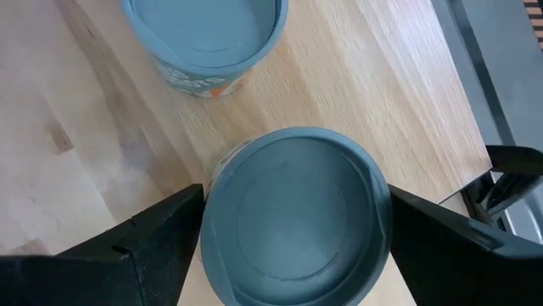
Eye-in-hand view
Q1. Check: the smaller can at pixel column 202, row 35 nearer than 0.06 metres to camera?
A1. no

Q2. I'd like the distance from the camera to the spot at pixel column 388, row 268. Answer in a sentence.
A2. The distance from the camera to the spot at pixel column 388, row 268 is 0.240 metres.

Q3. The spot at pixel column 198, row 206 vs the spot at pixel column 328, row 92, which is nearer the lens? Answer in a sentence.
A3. Of the spot at pixel column 198, row 206 and the spot at pixel column 328, row 92, the shallower in depth is the spot at pixel column 198, row 206.

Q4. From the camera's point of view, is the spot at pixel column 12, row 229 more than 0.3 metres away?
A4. no

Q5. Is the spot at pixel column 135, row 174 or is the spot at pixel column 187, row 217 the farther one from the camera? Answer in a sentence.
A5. Of the pair the spot at pixel column 135, row 174 and the spot at pixel column 187, row 217, the one farther out is the spot at pixel column 135, row 174.

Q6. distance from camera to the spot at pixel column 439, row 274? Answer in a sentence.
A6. By my estimate, the spot at pixel column 439, row 274 is 0.072 metres from the camera.

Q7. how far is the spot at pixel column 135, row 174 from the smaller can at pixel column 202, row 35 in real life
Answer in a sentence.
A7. The actual distance between the smaller can at pixel column 202, row 35 and the spot at pixel column 135, row 174 is close to 0.127 metres.

